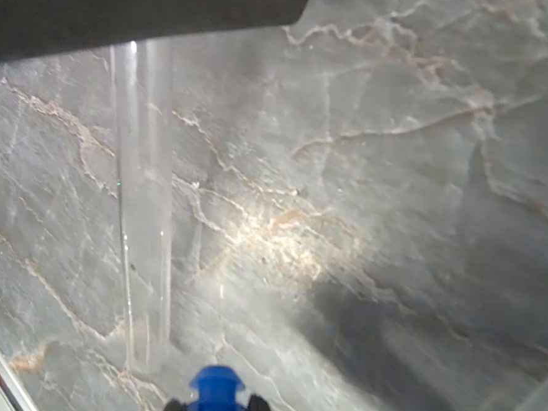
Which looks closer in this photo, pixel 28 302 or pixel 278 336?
pixel 278 336

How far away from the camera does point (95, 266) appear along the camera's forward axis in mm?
161

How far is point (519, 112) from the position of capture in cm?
9.6

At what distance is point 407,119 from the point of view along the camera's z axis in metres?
0.105

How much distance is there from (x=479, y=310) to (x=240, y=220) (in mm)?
64

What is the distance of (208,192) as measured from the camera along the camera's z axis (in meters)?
0.132

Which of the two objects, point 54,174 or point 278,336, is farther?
point 54,174

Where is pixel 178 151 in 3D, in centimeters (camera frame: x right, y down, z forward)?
(-3.2, -1.7, 13.5)

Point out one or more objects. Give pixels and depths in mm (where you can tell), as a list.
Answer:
- tube (143,215)
- table (450,87): 100 mm

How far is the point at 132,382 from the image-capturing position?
0.161 meters

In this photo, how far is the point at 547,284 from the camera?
0.099 m

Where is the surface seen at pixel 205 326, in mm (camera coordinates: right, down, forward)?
(-24, 38, 141)

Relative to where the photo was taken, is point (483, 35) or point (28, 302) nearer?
point (483, 35)

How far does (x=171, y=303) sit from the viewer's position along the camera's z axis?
14.6cm

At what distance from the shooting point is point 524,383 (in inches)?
4.08

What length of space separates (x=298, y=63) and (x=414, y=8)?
29mm

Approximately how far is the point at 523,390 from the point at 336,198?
57mm

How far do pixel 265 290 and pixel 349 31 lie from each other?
71 mm
